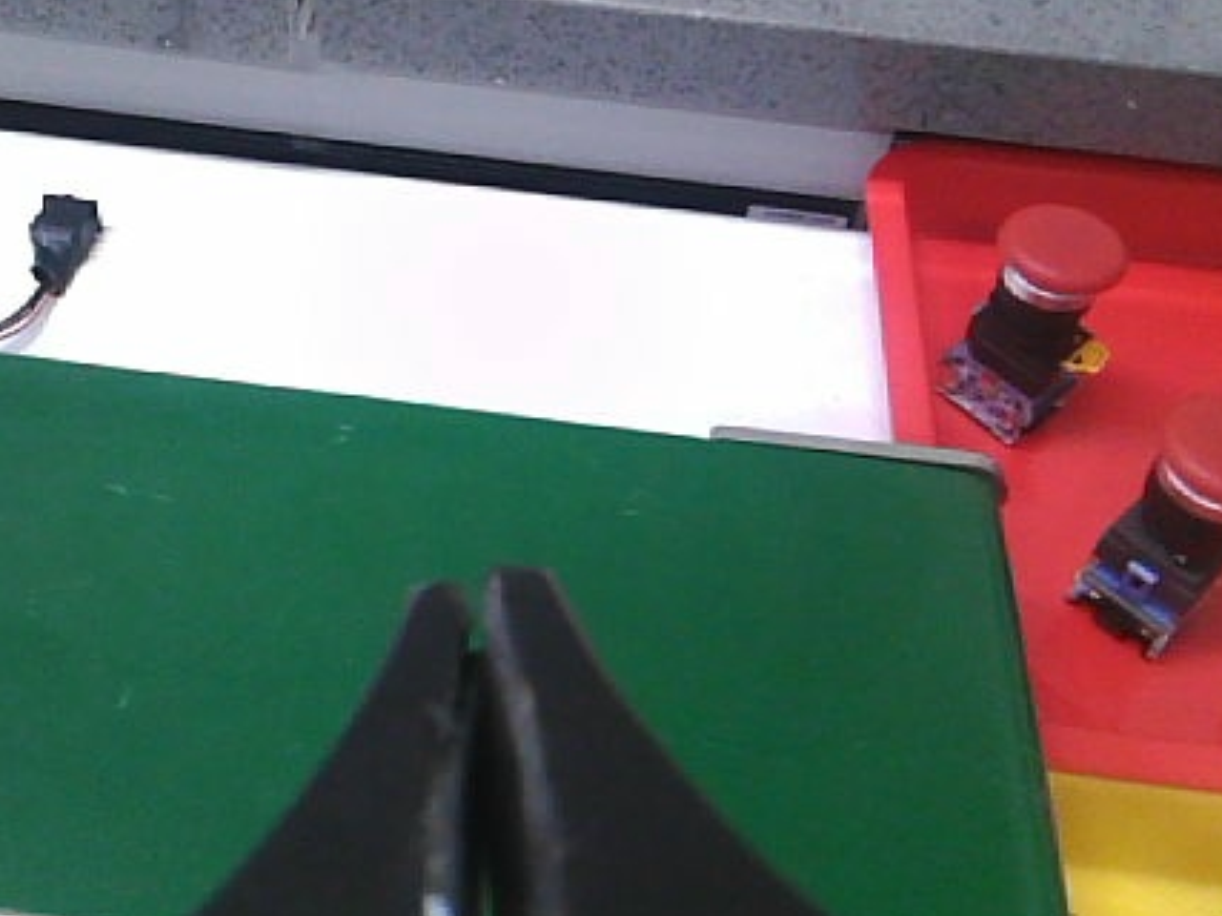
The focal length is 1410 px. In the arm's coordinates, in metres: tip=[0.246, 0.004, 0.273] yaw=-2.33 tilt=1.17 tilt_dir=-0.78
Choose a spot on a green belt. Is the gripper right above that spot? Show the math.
Green belt: at (135, 565)
Going straight down, the gripper lands: below the image
Gap right in the image ≈ -0.081 m
Gap up in the image ≈ 0.148 m
Image right, in the arm's axes = (cos(yaw), sin(yaw)) = (cos(-2.33), sin(-2.33)) = (-0.688, -0.725)
Image up, in the arm's axes = (-sin(yaw), cos(yaw)) = (0.725, -0.688)
Move = gap right · image right + gap up · image up = -0.081 · (-0.688, -0.725) + 0.148 · (0.725, -0.688) = (0.163, -0.043) m
Goal = tip + move = (0.246, 0.004) + (0.163, -0.043) = (0.409, -0.039) m
Distance to move = √(0.163² + (-0.043)²) = 0.169 m
Lined up (within 0.02 m)? 0.169 ≥ 0.02, so no
